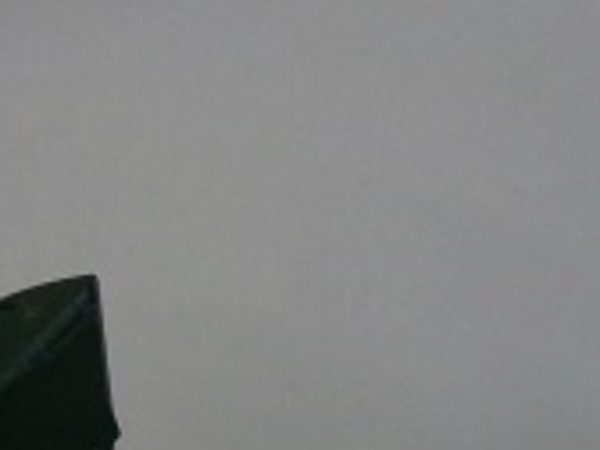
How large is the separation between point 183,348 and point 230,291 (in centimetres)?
2.1

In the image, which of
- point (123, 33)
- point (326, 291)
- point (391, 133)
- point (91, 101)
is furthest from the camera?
point (123, 33)

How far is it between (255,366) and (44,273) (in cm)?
7.4

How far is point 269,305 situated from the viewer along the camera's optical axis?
0.700 feet

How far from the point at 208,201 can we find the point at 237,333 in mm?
53

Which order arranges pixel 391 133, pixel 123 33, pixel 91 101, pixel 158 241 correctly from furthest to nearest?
pixel 123 33, pixel 91 101, pixel 391 133, pixel 158 241

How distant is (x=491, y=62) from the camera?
10.92 inches

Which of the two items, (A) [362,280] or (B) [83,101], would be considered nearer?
(A) [362,280]

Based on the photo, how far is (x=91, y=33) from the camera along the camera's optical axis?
1.054 feet

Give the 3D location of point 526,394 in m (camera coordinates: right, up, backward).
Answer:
(0.055, -0.041, -0.183)

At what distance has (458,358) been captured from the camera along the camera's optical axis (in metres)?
0.193

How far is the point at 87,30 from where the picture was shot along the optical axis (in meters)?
0.323

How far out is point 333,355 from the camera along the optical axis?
0.652 feet

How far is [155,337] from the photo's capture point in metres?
0.211

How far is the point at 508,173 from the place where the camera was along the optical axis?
0.237 m

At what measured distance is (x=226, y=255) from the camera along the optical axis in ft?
0.749

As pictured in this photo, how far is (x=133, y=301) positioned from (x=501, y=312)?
10.1 cm

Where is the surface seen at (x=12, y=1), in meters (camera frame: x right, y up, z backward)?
(-0.119, 0.094, -0.346)

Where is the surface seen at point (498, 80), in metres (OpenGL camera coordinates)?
(0.070, 0.051, -0.270)

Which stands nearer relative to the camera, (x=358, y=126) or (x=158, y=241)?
(x=158, y=241)

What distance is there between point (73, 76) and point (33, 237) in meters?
0.082

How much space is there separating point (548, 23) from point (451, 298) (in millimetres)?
139
